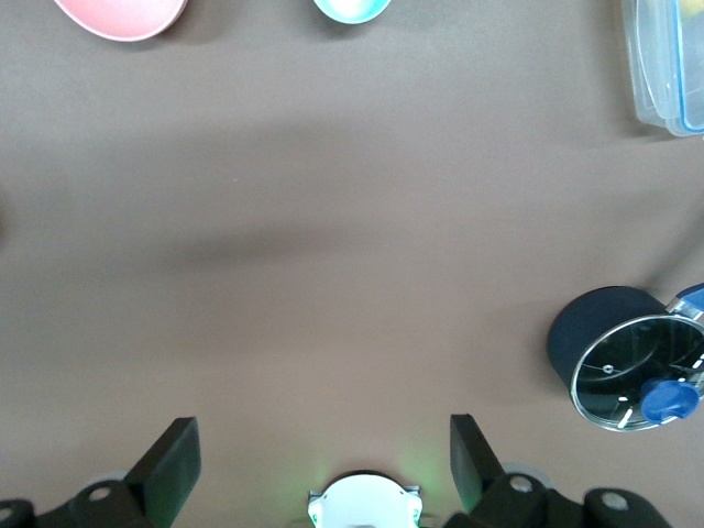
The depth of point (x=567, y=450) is 67.5 cm.
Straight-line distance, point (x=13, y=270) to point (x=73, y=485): 40.0 cm.
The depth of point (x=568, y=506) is 10.3 cm.
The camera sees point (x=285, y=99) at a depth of 46.4 cm.
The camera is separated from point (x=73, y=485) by 70.8 cm.
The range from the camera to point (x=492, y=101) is 46.4 cm.
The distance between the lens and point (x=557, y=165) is 49.2 cm.
